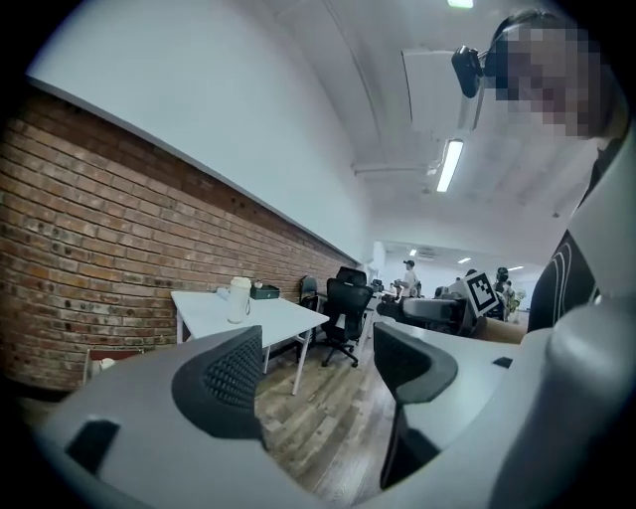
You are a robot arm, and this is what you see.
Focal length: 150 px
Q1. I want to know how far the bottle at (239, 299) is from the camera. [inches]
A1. ~22.3 inches.

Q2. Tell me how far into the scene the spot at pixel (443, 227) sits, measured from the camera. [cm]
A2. ~280.2 centimetres.

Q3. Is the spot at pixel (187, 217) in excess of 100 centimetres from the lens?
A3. Nope.

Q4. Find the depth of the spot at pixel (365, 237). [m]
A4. ~3.362 metres.

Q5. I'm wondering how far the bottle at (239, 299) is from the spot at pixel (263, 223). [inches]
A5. ~27.9 inches.

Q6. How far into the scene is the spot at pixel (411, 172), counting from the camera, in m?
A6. ~1.914 metres.

